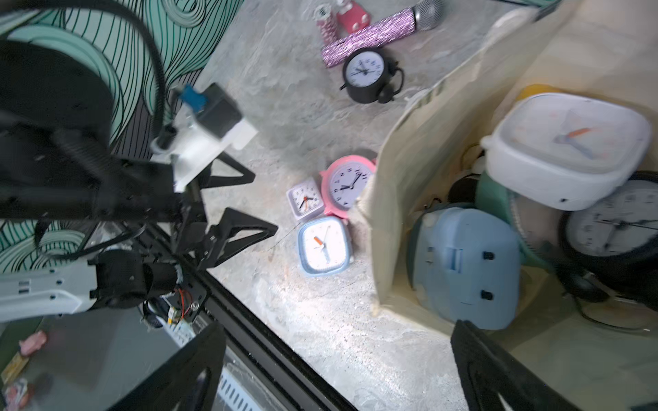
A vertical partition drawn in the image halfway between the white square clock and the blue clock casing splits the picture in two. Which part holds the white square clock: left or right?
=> right
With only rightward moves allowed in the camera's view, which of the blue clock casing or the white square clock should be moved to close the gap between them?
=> the blue clock casing
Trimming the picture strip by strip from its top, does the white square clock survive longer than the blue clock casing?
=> no
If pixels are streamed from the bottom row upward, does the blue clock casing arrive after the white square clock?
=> no
